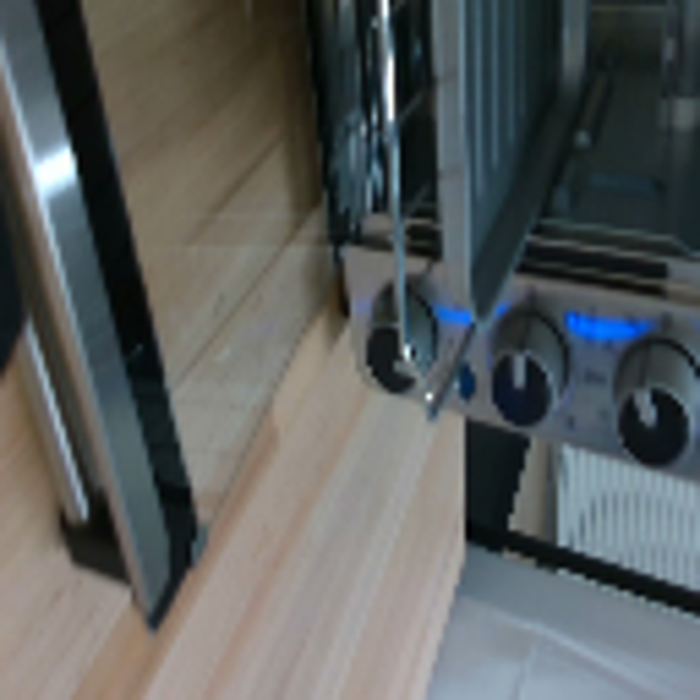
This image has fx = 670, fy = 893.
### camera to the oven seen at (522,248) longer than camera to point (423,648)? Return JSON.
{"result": false}

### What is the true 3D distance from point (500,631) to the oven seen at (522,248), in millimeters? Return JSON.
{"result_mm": 550}

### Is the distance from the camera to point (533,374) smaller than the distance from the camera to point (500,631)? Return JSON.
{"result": true}

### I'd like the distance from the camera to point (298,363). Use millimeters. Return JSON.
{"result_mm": 370}

